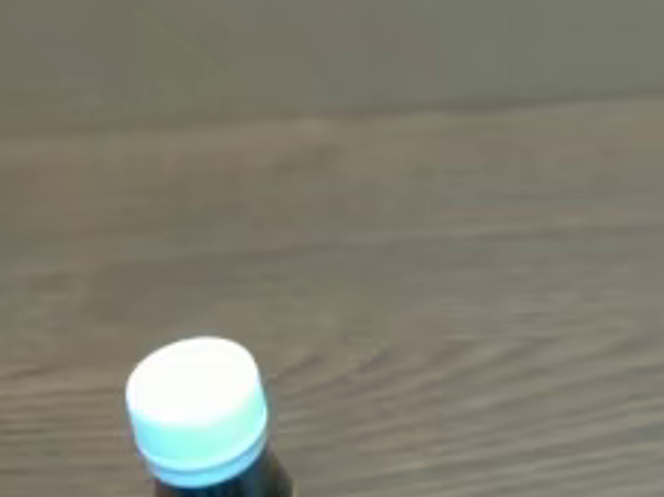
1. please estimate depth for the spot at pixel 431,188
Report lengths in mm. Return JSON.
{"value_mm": 523}
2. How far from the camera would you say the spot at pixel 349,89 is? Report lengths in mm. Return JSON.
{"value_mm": 617}
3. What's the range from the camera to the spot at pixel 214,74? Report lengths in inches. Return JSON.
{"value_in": 24.4}
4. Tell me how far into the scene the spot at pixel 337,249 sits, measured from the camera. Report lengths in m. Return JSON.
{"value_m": 0.478}
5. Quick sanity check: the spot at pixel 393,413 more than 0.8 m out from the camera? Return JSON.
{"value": false}
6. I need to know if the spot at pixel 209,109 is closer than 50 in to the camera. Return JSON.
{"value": true}
